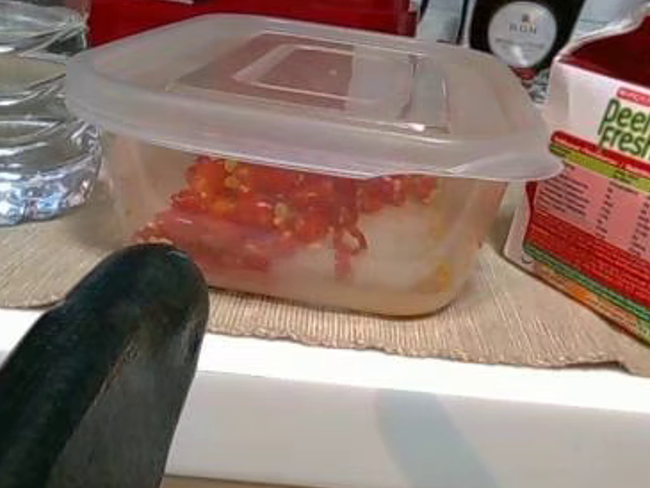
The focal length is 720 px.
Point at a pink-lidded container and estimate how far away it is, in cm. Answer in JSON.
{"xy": [330, 164], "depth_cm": 16.7}
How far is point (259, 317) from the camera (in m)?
0.203
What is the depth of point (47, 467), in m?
0.057
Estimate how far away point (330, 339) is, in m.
0.198
